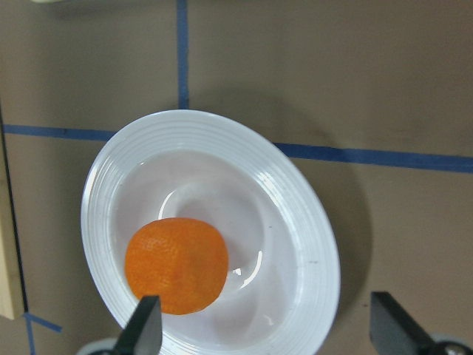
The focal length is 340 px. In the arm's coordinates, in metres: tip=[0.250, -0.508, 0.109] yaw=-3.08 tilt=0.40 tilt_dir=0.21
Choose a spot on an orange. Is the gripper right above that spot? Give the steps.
Orange: pixel (176, 258)
Where the gripper would land: (301, 246)
Error right in the image ≈ -0.079 m
Error up in the image ≈ -0.006 m
Image right, in the arm's axes = (cos(yaw), sin(yaw)) = (cos(-3.08), sin(-3.08)) = (-0.998, -0.062)
Image up, in the arm's axes = (-sin(yaw), cos(yaw)) = (0.062, -0.998)
Move = error right × image right + error up × image up = -0.079 × (-0.998, -0.062) + (-0.006) × (0.062, -0.998) = (0.078, 0.011) m
Goal = tip + move = (0.250, -0.508) + (0.078, 0.011) = (0.328, -0.497) m
Distance to move = √(0.078² + 0.011²) = 0.079 m
Lined up (within 0.02 m)? 0.079 ≥ 0.02, so no
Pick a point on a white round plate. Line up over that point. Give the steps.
White round plate: pixel (178, 163)
Where the gripper would land: (301, 246)
Error right in the image ≈ -0.101 m
Error up in the image ≈ 0.054 m
Image right, in the arm's axes = (cos(yaw), sin(yaw)) = (cos(-3.08), sin(-3.08)) = (-0.998, -0.062)
Image up, in the arm's axes = (-sin(yaw), cos(yaw)) = (0.062, -0.998)
Move = error right × image right + error up × image up = -0.101 × (-0.998, -0.062) + 0.054 × (0.062, -0.998) = (0.104, -0.048) m
Goal = tip + move = (0.250, -0.508) + (0.104, -0.048) = (0.354, -0.556) m
Distance to move = √(0.104² + (-0.048)²) = 0.115 m
Lined up before the move (within 0.02 m)? 0.115 ≥ 0.02, so no
